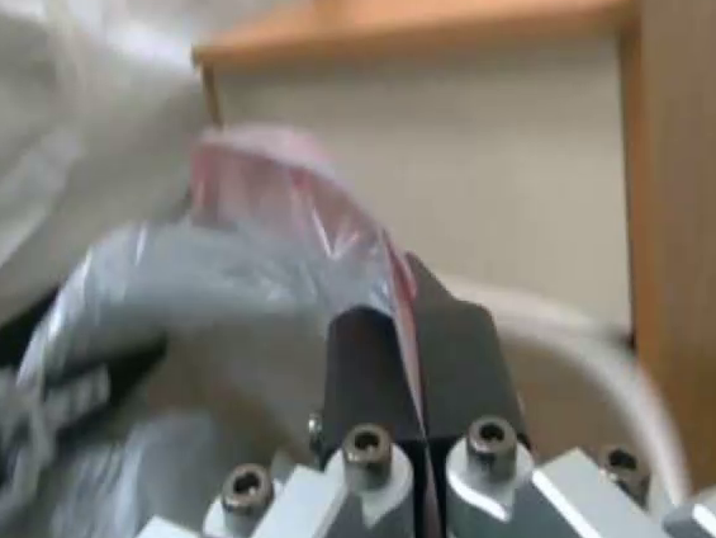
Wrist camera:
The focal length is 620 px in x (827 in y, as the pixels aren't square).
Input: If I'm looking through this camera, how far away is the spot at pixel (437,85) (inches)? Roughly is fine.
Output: 16 inches
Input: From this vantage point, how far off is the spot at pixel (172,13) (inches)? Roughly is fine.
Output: 24 inches
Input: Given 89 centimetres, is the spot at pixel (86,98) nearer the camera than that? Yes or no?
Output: Yes
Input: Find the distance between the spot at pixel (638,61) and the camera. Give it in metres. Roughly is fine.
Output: 0.32 metres
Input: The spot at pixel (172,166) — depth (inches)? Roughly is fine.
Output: 24 inches
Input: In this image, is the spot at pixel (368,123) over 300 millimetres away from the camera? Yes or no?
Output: Yes
